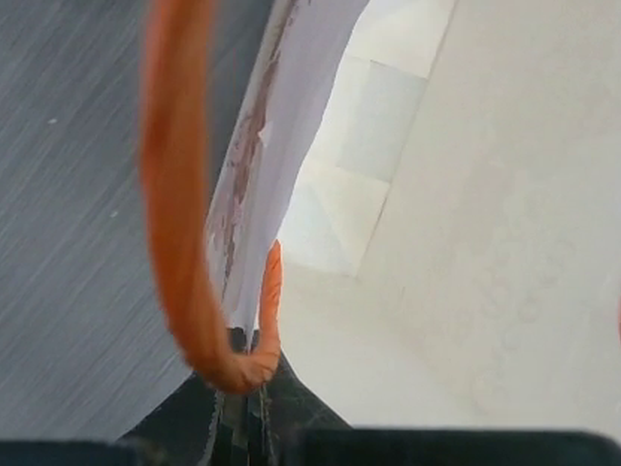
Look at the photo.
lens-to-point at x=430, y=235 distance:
41.3 cm
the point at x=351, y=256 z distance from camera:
41.4 cm
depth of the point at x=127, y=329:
41.0 cm
